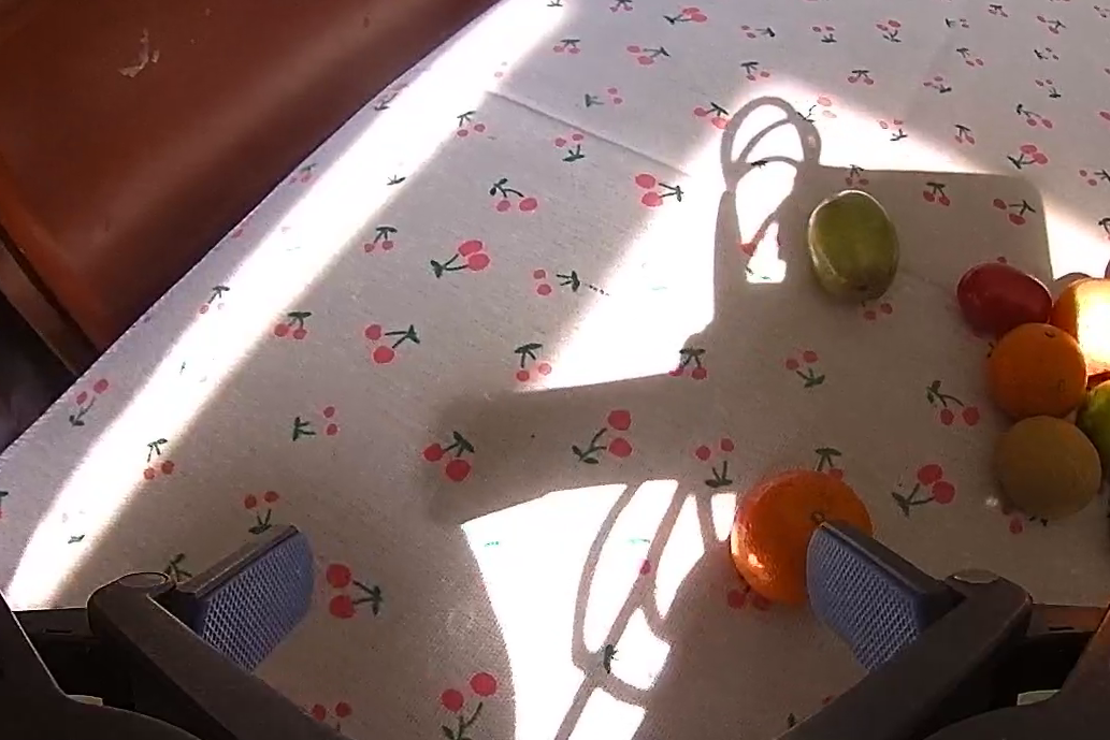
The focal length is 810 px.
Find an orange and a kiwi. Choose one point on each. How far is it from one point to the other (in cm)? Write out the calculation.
Orange: pixel (776, 519), depth ~ 17.4 cm
Kiwi: pixel (1044, 461), depth ~ 18.3 cm
Gap in the image plane ~ 7.9 cm
Depth gap = 18.3 - 17.4 = 0.9 cm
Straight-line distance = sqrt(gap in the image plane**2 + depth gap**2) = sqrt(7.9**2 + 0.9**2) = 8.0 cm
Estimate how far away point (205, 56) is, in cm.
23.2
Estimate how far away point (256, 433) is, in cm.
22.0
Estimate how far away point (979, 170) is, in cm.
26.9
